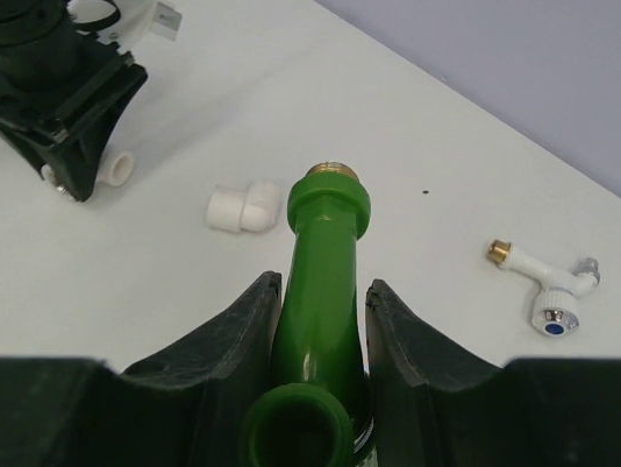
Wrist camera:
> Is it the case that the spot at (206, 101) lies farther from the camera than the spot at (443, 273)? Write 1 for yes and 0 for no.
1
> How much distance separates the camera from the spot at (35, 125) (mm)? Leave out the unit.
306
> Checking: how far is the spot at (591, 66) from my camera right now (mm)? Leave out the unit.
464
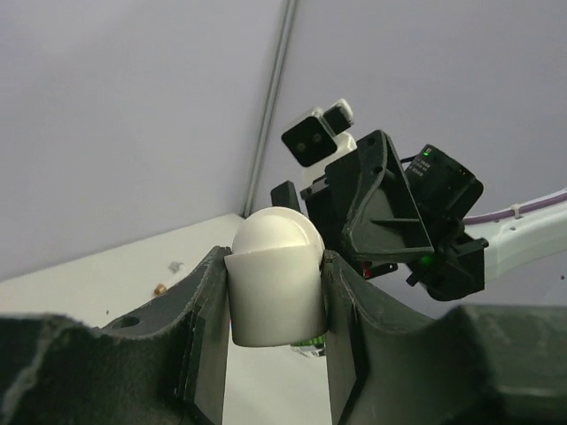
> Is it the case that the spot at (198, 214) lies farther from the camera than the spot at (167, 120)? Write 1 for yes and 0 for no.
1
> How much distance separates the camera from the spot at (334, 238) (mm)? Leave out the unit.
278
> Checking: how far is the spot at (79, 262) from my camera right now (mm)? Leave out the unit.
702
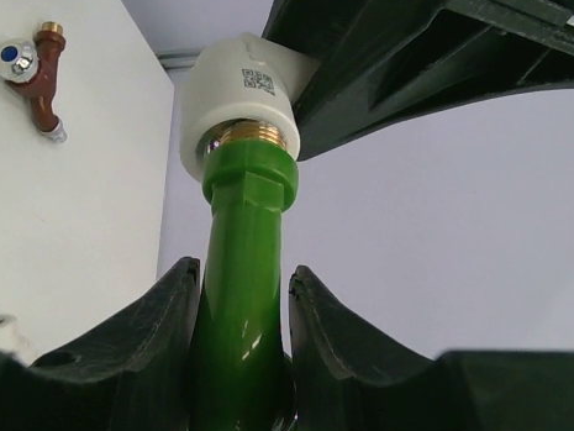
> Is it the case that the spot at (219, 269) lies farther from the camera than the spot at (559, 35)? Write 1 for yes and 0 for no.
0
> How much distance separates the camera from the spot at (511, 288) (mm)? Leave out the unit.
657
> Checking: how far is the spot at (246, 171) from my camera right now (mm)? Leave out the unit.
129
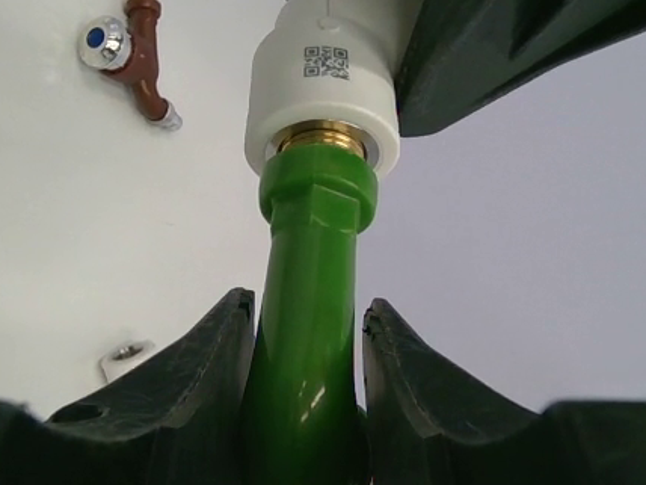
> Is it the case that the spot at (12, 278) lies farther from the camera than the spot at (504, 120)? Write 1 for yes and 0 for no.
0
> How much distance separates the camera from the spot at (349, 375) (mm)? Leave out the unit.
112
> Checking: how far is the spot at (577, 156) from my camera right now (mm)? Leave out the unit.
643
